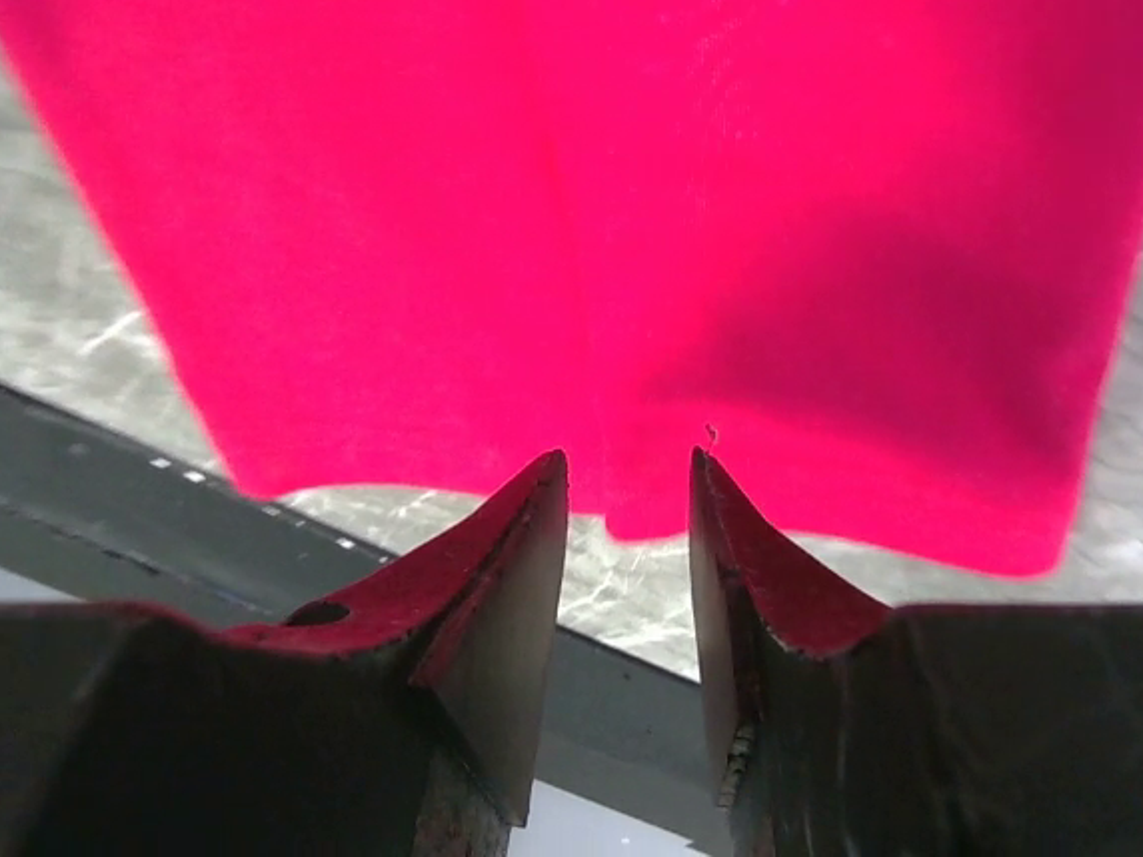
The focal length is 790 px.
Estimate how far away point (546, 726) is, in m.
0.302
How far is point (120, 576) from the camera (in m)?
0.293
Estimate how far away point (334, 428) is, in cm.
21.6
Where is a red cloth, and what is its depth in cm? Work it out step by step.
Pixel: (466, 186)
Edge pixels: (108, 236), (1142, 236)
Size in the image = 1142 - 108 = 1034 px
True size ≈ 22.2 cm
Depth = focal length * true size / size in the image = 790 * 22.2 / 1034 = 17.0 cm
